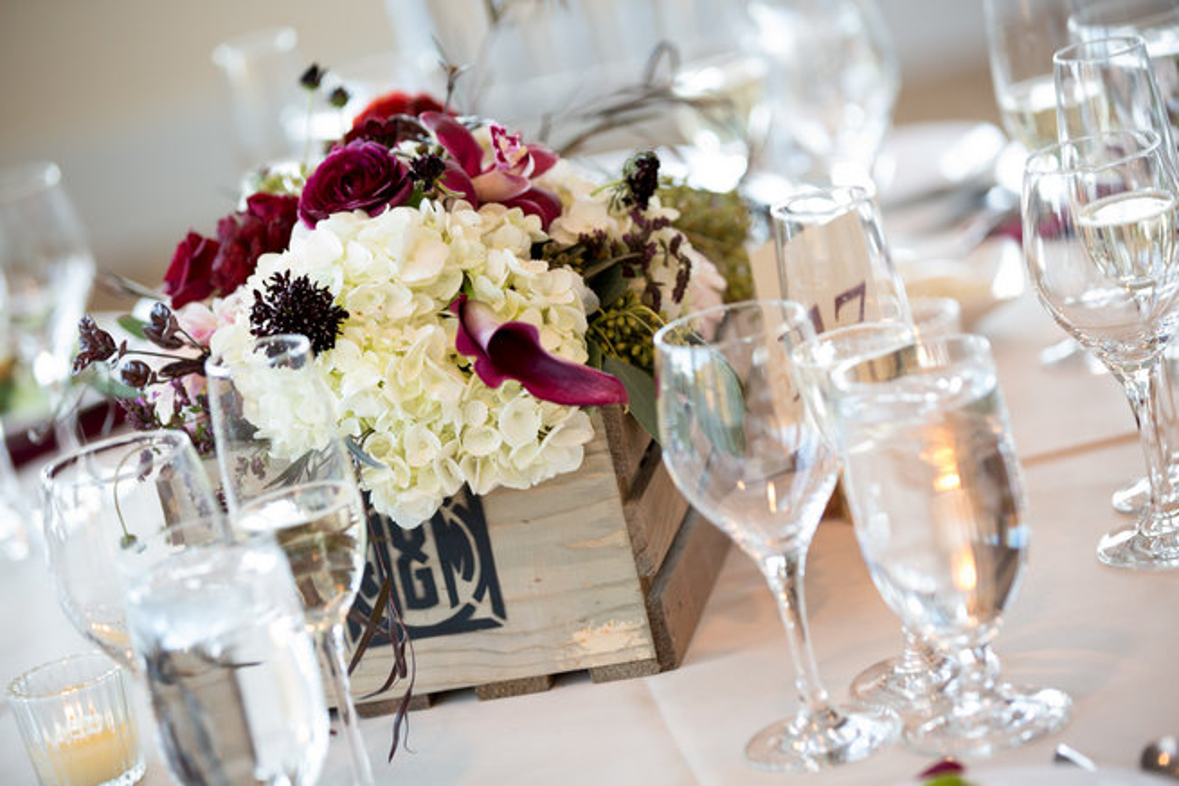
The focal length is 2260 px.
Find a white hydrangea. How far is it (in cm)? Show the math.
Location: (420, 351)
Opposite edges: (290, 247), (575, 466)
Apparent span = √((575 − 290)² + (466 − 247)²) = 359 px
Physical span ≈ 15.6 cm
Distance = focal length × physical span ÷ apparent span = 2260 × 15.6 ÷ 359 = 98.2 cm
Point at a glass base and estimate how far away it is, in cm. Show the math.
Location: (990, 723)
Opposite edges: (906, 743), (1071, 704)
Apparent span = √((1071 − 906)² + (743 − 704)²) = 170 px
Physical span ≈ 6.6 cm
Distance = focal length × physical span ÷ apparent span = 2260 × 6.6 ÷ 170 = 87.7 cm
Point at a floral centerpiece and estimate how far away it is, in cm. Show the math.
Location: (436, 299)
Opposite edges: (85, 342), (744, 267)
Apparent span = √((744 − 85)² + (342 − 267)²) = 663 px
Physical span ≈ 29.2 cm
Distance = focal length × physical span ÷ apparent span = 2260 × 29.2 ÷ 663 = 99.5 cm
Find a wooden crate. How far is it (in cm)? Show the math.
Location: (549, 580)
Opposite edges: (351, 677), (701, 518)
Apparent span = √((701 − 351)² + (677 − 518)²) = 384 px
Physical span ≈ 17.5 cm
Distance = focal length × physical span ÷ apparent span = 2260 × 17.5 ÷ 384 = 103.0 cm
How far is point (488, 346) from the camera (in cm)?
96.6
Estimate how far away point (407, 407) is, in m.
0.984
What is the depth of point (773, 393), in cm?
86.9
